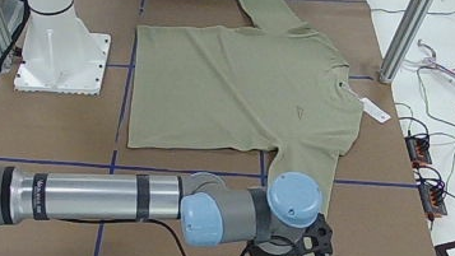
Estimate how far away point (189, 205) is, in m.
0.656
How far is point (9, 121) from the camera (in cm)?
134.3
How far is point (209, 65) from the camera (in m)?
1.471
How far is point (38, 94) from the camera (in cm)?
140.4
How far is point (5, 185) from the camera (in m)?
0.723
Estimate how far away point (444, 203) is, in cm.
128.9
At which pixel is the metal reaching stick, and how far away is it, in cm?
(451, 77), 160.5 cm
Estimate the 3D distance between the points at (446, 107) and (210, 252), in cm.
98.3
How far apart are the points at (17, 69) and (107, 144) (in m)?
0.418
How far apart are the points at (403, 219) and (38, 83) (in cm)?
107.6
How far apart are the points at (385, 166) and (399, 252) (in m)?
0.258
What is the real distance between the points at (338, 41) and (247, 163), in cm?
61.5
